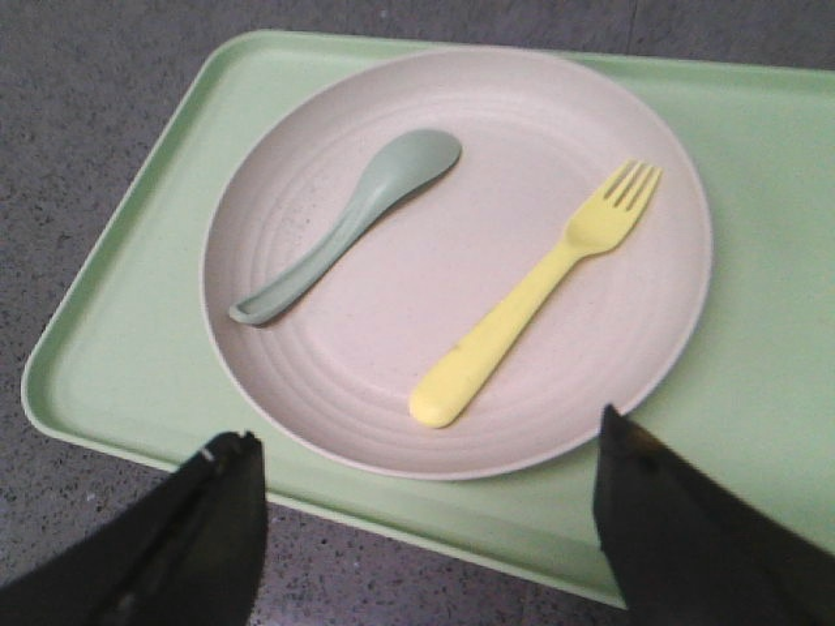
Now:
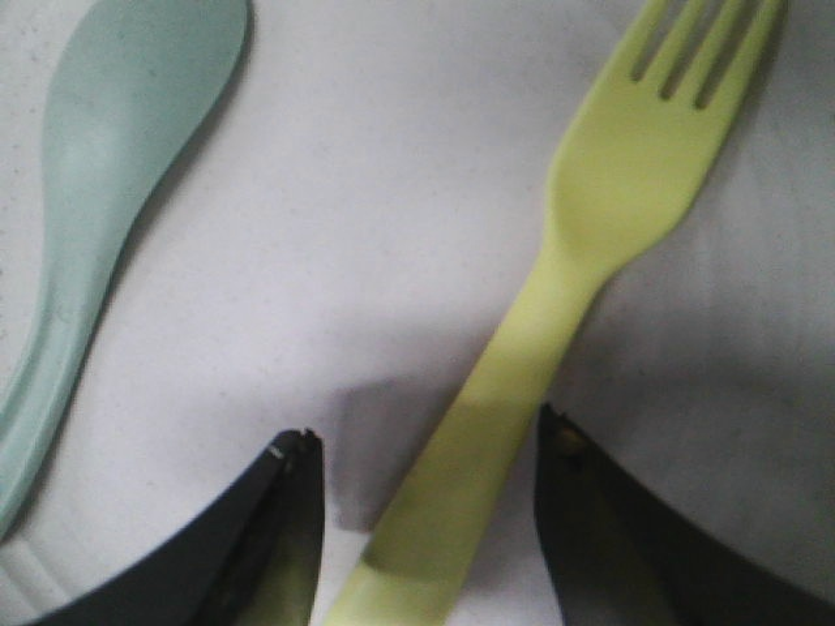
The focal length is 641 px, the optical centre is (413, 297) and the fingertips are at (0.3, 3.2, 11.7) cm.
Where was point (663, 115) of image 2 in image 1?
[613, 211]
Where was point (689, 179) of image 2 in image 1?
[620, 232]
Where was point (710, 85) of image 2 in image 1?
[631, 204]
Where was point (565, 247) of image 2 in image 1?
[567, 242]
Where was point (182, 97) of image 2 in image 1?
[425, 169]
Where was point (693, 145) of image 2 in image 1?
[623, 222]
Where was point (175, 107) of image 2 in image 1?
[420, 172]
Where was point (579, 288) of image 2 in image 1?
[570, 257]
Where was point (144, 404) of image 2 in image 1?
[360, 281]
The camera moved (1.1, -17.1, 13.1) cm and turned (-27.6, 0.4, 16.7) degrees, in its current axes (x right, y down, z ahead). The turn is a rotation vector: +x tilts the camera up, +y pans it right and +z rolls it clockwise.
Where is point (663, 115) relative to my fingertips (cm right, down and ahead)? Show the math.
Same point in image 1: (613, 211)
Lens distortion: small
Corrected for the turn = (613, 211) rotated by (27.6, -0.4, -16.7) degrees = (562, -224)
Shift in y = -224 - 115 = -339 px
Pixels from centre = -224 - 297 = -521 px
Depth = (focal length · move down - pixels from centre · move ahead) / shift = (641 · (-17.1) - (-521) · 13.1) / (-339) = (-10961.1 - (-6825.1)) / (-339) = -4136 / (-339) = 12.2 cm
Right of the camera = (x - centre x) · depth / focal length = (663 - 413) · 12.2 / 641 = 4.8 cm
Down from the camera = (y - centre y) · depth / focal length = (115 - 297) · 12.2 / 641 = -3.5 cm
Offset = (right, down, depth) - fingertips = (4.8, -3.5, 12.2) - (0.3, 3.2, 11.7) = (4.5, -6.7, 0.5) cm
Would closing now pinch that exact spot? no
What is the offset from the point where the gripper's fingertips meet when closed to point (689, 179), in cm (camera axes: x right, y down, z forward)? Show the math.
Same point in image 1: (620, 232)
Lens distortion: small
Corrected for the turn = (620, 232) rotated by (27.6, -0.4, -16.7) degrees = (574, -196)
Shift in y = -196 - 179 = -375 px
Pixels from centre = -196 - 297 = -493 px
Depth = (focal length · move down - pixels from centre · move ahead) / shift = (641 · (-17.1) - (-493) · 13.1) / (-375) = (-10961.1 - (-6458.3)) / (-375) = -4502.8 / (-375) = 12.0 cm
Right of the camera = (x - centre x) · depth / focal length = (689 - 413) · 12.0 / 641 = 5.2 cm
Down from the camera = (y - centre y) · depth / focal length = (179 - 297) · 12.0 / 641 = -2.2 cm
Offset = (right, down, depth) - fingertips = (5.2, -2.2, 12.0) - (0.3, 3.2, 11.7) = (4.9, -5.4, 0.3) cm
Would closing now pinch that exact spot? no
